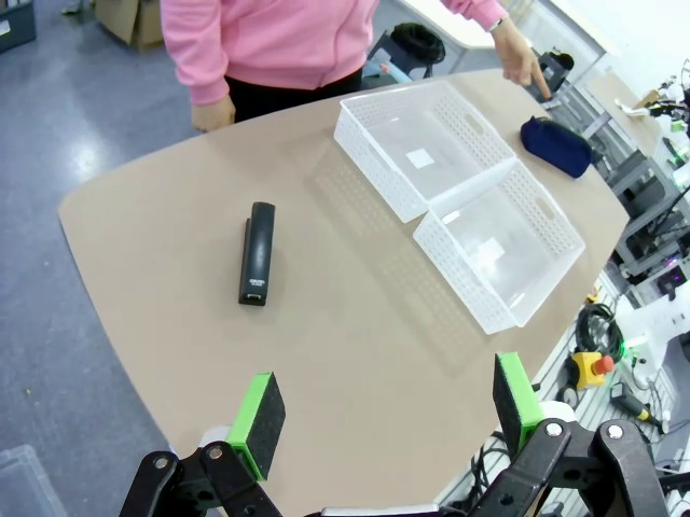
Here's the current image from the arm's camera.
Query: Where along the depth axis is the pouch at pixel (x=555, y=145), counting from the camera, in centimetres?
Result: 82.8 centimetres
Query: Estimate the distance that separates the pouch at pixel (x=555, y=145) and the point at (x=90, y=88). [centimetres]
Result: 207.9 centimetres
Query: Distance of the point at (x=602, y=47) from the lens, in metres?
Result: 2.348 metres
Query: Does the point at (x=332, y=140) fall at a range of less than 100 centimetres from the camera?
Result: Yep
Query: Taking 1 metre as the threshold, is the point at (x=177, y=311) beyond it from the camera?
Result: Nope
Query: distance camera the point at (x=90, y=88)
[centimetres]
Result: 157.7 centimetres
